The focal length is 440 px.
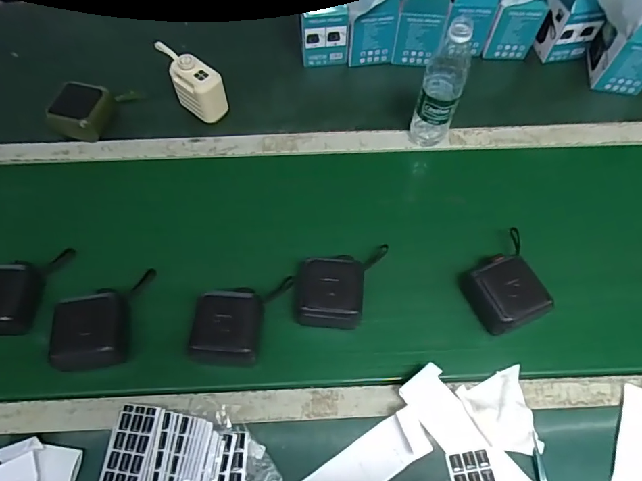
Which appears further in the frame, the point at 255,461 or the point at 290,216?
the point at 290,216

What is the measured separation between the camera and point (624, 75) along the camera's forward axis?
80.6 centimetres

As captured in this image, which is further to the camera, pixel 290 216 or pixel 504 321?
pixel 290 216

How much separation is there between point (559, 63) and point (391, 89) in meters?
0.342

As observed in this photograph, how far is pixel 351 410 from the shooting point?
58.2 centimetres

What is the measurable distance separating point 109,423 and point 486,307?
528mm

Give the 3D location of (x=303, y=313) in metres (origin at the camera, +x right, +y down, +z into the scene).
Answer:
(-0.025, 0.100, 0.607)

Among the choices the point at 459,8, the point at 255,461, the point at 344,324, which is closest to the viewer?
the point at 255,461

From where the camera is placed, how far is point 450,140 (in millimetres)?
787

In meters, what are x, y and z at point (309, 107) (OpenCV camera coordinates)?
(-0.021, -0.256, 0.852)

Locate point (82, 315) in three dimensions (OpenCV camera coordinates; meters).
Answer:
(-0.316, 0.099, 0.587)

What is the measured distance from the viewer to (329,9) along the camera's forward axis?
2.486ft

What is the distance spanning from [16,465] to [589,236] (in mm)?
1014

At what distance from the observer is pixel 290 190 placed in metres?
0.849

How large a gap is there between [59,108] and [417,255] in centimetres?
70.3

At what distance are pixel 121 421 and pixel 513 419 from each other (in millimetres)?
501

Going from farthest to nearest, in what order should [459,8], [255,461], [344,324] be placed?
[459,8], [344,324], [255,461]

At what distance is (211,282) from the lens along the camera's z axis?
0.746 metres

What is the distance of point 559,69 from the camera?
883mm

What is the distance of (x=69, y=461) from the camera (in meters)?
0.549

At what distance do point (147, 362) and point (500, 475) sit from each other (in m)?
0.495

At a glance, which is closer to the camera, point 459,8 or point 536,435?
point 536,435

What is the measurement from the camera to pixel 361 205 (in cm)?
89.7
